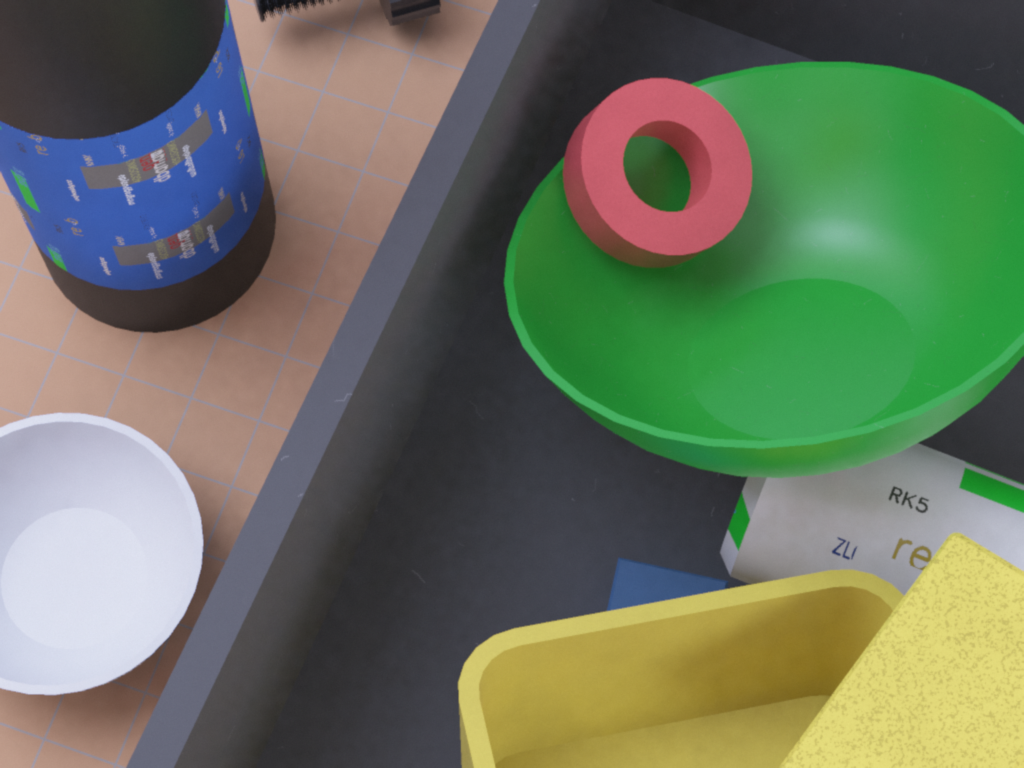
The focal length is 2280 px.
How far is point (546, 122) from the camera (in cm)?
84.2
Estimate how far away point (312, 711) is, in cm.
78.0
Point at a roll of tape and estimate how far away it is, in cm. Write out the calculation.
Position in the image: (701, 152)
Edges: (588, 235), (727, 112)
Size in the image = √((727 - 588)² + (235 - 112)²) = 186 px
Actual size ≈ 6.4 cm
Depth = focal length × actual size / size in the image = 2280 × 6.4 / 186 = 78.5 cm
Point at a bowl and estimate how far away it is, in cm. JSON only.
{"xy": [802, 283], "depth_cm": 78.9}
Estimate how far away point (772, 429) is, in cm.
74.4
